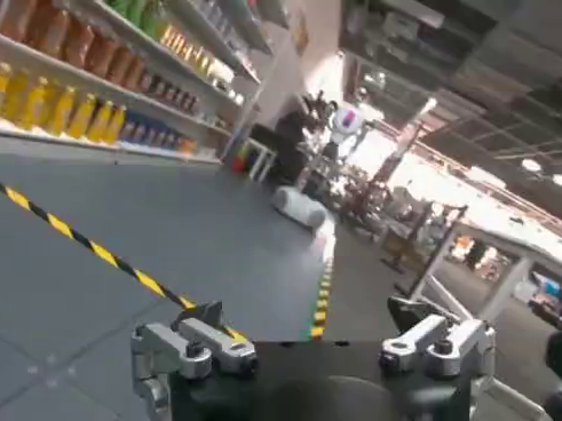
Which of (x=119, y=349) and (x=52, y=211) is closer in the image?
(x=119, y=349)

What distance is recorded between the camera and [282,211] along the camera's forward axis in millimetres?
4201

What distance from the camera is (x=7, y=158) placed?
163.6cm

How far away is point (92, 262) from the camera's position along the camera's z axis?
1216 mm

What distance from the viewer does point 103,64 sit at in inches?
75.92

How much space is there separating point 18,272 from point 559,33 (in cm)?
518.8

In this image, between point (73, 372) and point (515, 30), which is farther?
point (515, 30)

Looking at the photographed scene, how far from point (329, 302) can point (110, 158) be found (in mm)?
1619

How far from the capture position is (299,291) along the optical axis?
6.699 feet

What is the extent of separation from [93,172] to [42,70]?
0.60 meters

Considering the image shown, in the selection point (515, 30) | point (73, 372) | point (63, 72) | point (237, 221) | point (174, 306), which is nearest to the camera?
point (73, 372)

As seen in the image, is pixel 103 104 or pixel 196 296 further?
pixel 103 104

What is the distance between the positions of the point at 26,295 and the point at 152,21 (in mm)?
1856

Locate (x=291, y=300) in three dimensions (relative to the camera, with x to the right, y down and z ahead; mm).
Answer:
(51, 437, 1839)

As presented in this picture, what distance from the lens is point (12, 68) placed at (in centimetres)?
151.8

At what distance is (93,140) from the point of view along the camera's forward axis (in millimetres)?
2153

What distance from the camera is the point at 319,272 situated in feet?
8.70

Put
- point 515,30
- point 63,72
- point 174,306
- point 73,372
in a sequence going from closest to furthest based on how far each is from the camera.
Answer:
1. point 73,372
2. point 174,306
3. point 63,72
4. point 515,30

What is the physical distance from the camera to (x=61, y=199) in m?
1.54

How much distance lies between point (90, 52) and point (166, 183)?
108.8cm

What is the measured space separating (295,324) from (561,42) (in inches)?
180.37

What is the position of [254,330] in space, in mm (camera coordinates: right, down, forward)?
(-94, 429, 1355)

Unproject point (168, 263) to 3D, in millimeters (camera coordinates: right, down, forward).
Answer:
(-443, 211, 1507)
